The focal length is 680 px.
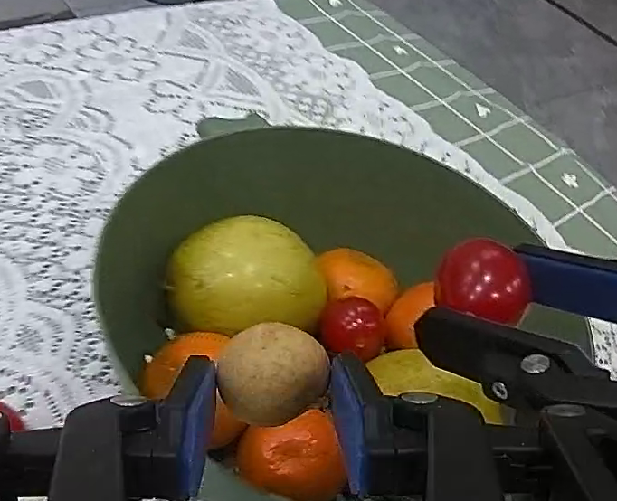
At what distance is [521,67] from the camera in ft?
5.438

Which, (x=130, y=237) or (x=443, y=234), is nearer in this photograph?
(x=130, y=237)

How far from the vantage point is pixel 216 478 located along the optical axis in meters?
0.190

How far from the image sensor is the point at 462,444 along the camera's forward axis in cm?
9.0

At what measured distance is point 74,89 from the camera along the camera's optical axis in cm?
44.1

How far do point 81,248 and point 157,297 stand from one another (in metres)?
0.083

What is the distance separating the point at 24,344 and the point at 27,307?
2.3 centimetres

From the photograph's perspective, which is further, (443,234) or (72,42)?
(72,42)

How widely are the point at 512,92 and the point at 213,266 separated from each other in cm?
141.5

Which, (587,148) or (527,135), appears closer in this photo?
(527,135)

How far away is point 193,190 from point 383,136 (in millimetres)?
224

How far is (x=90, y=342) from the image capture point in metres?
0.299

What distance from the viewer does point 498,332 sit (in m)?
0.171

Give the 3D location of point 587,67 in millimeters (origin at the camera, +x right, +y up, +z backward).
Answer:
(804, 513, -1769)

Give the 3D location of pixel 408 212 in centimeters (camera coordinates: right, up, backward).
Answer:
(4.9, 1.8, -33.1)

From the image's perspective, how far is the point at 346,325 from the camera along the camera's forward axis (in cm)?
28.3

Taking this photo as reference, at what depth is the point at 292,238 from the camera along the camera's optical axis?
29.4cm
